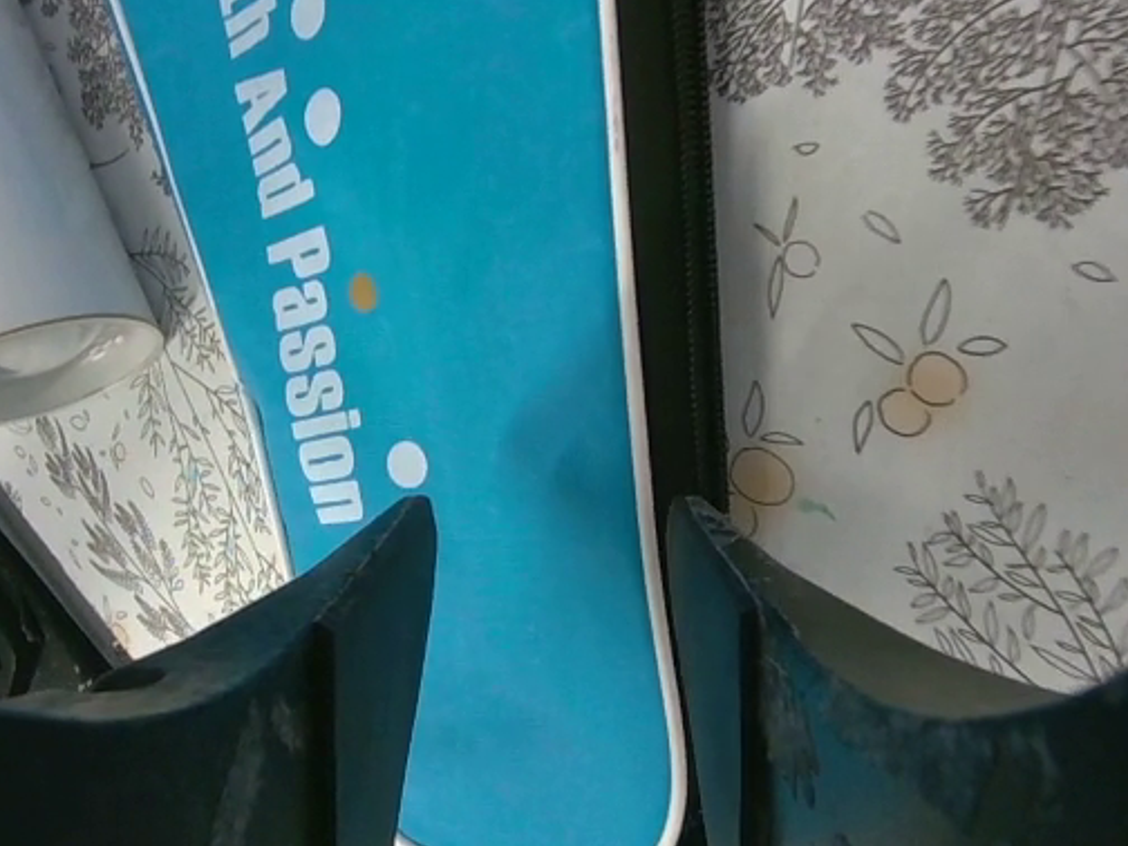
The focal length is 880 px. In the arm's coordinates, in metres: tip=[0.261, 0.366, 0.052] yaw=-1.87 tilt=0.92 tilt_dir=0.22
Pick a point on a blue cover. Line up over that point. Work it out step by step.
Blue cover: at (390, 45)
Spot straight below the gripper: (594, 503)
Offset right in the image ~ -0.045 m
Offset up in the image ~ 0.089 m
Image right, in the arm's axes = (cos(yaw), sin(yaw)) = (cos(-1.87), sin(-1.87)) = (-0.295, -0.956)
Image up, in the arm's axes = (-sin(yaw), cos(yaw)) = (0.956, -0.295)
Move = offset right * image right + offset up * image up = -0.045 * (-0.295, -0.956) + 0.089 * (0.956, -0.295) = (0.098, 0.017) m
New position = tip + move = (0.261, 0.366) + (0.098, 0.017) = (0.359, 0.383) m
Distance to move = sqrt(0.098**2 + 0.017**2) = 0.099 m
Lined up before moving (within 0.02 m)? 0.099 >= 0.02, so no
